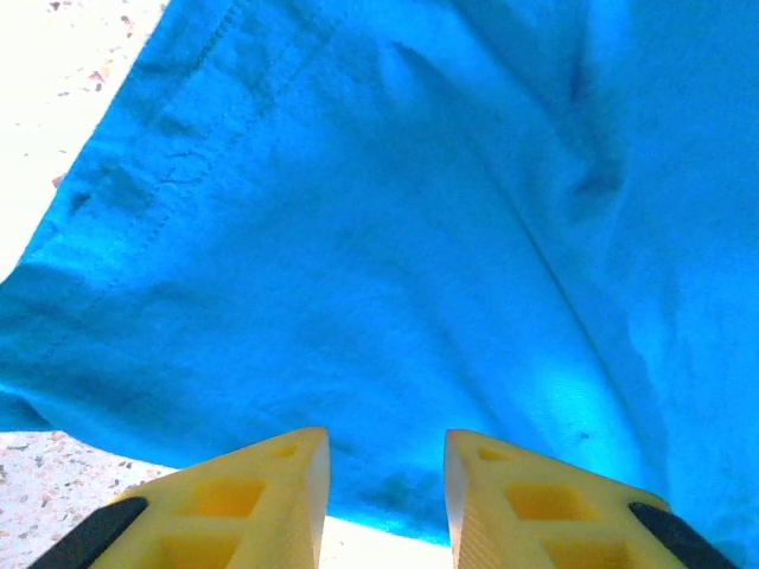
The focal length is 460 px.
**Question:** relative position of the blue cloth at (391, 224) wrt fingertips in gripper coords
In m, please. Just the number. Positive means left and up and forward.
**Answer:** -0.001, 0.019, 0.081

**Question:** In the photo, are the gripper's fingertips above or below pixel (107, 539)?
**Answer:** above

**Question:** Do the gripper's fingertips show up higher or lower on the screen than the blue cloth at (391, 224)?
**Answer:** lower

